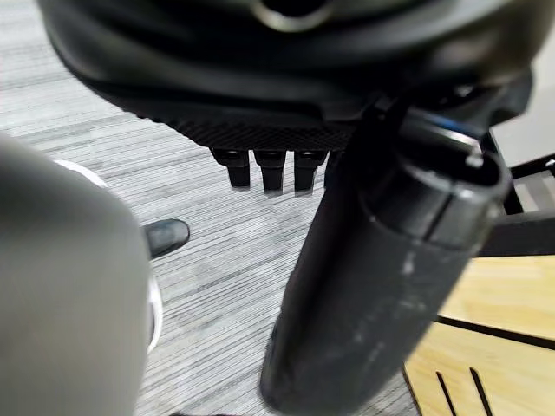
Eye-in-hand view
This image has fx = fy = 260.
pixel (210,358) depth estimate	56.5 cm.
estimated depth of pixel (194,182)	61.3 cm.
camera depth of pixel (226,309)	58.9 cm.
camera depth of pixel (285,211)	67.2 cm.
